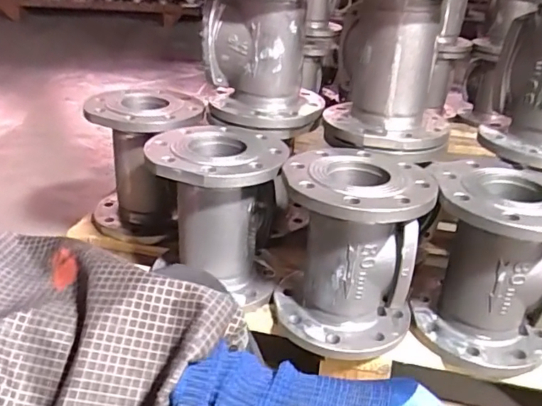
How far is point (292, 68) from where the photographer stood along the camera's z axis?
0.811 m

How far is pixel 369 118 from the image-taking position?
75.4 cm

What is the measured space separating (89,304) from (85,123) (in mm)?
1768

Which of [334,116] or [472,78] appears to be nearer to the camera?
[334,116]

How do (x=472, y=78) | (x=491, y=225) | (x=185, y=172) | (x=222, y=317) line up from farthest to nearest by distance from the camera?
1. (x=472, y=78)
2. (x=185, y=172)
3. (x=491, y=225)
4. (x=222, y=317)

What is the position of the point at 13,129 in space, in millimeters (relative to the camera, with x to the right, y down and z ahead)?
(-888, -254, 1800)

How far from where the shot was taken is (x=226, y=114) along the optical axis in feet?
2.718

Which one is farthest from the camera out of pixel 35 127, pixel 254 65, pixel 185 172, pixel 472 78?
pixel 35 127

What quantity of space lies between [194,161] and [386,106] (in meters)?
0.284

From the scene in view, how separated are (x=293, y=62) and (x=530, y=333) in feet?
1.717

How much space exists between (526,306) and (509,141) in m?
0.231

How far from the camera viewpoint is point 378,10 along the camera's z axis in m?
0.674

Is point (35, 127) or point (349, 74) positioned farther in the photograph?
point (35, 127)

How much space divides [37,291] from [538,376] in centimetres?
64.7

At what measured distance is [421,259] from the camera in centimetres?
90.4

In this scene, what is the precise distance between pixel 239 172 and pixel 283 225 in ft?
1.013

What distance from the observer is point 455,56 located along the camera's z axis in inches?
58.31

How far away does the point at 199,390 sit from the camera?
0.198 metres

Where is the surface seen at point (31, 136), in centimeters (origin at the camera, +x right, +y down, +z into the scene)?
(-85.0, -23.6, 184.9)

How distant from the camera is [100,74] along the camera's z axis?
2436 mm

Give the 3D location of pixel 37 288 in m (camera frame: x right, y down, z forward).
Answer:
(-0.112, 0.041, 0.250)

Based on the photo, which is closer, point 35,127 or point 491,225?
point 491,225

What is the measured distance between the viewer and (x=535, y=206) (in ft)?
1.906
